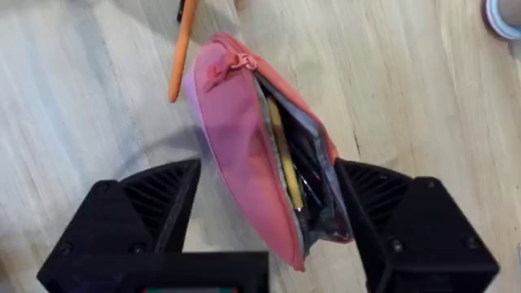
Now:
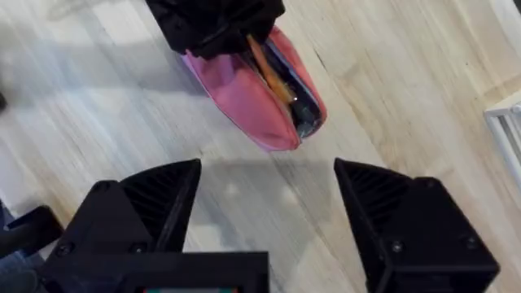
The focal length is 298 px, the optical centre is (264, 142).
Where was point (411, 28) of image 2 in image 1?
[469, 132]
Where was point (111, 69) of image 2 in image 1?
[101, 95]
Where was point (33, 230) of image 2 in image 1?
out of view
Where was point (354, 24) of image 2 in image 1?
[407, 111]
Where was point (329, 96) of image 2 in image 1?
hidden
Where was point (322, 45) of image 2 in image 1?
[364, 127]
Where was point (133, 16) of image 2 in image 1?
[144, 35]
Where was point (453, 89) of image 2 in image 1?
[495, 211]
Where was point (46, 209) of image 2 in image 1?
out of view
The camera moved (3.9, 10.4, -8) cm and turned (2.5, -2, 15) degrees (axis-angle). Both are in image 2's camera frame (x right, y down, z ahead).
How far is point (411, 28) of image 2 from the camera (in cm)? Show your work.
Same point in image 1: (469, 132)
Lens distortion: small
With the camera's turn undone = (469, 132) rotated by (-2.5, 2, -15) degrees = (475, 90)
Shift in x = 475 - 411 = 64 px
Pixels from centre = 475 - 264 = 211 px
Depth = (focal length * move right - pixels from centre * move ahead) / shift = (298 * 3.9 - 211 * (-8)) / 64 = (1162.2 - (-1688)) / 64 = 2850.2 / 64 = 44.5 cm
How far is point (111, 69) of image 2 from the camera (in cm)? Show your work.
Same point in image 1: (101, 95)
Lens distortion: small
With the camera's turn undone = (101, 95) rotated by (-2.5, 2, -15) degrees = (110, 150)
Shift in y = 150 - 69 = 81 px
Pixels from centre = 150 - 142 = 8 px
Depth = (focal length * move down - pixels from centre * move ahead) / shift = (298 * 10.4 - 8 * (-8)) / 81 = (3099.2 - (-64)) / 81 = 3163.2 / 81 = 39.1 cm
